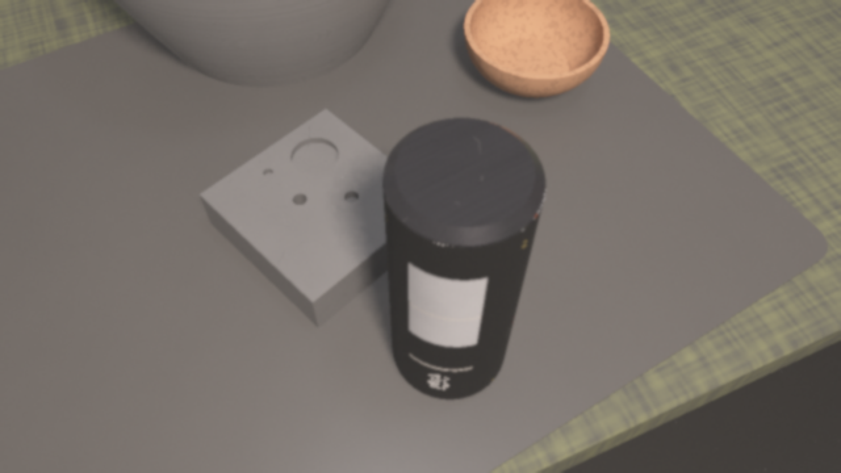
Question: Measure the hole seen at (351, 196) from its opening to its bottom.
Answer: 0.5 cm

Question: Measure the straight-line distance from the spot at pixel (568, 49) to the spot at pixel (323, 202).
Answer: 19.5 cm

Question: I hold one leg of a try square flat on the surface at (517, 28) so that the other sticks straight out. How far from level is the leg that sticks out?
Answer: 46 deg

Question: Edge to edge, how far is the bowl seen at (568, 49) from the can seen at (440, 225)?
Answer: 12.9 cm

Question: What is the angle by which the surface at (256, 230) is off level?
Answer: 0 deg

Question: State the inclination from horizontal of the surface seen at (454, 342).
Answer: 90 deg

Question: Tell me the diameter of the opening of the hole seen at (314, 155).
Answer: 2.5 cm

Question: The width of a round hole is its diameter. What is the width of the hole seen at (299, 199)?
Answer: 0.7 cm

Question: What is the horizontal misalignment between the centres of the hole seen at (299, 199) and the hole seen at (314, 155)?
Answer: 2.9 cm

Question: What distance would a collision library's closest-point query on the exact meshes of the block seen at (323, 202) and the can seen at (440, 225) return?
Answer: 2.5 cm

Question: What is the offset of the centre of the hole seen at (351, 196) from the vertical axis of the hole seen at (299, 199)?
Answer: 2.6 cm

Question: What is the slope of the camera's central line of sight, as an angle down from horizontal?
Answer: 56 deg

